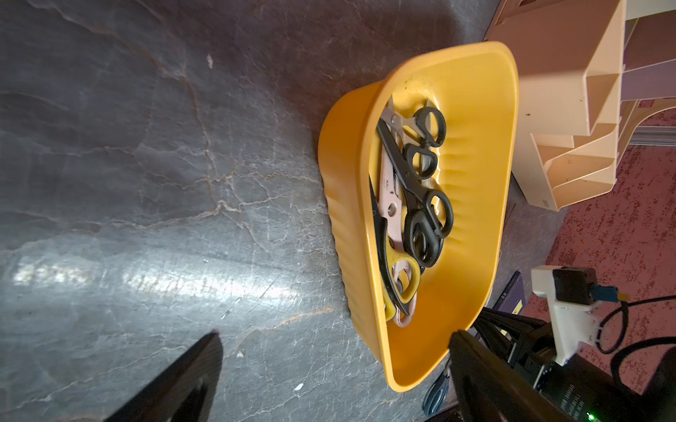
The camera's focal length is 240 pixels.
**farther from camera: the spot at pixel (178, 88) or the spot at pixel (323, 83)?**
The spot at pixel (323, 83).

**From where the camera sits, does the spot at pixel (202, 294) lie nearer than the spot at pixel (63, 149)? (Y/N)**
N.

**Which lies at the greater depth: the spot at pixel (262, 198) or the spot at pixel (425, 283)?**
The spot at pixel (425, 283).

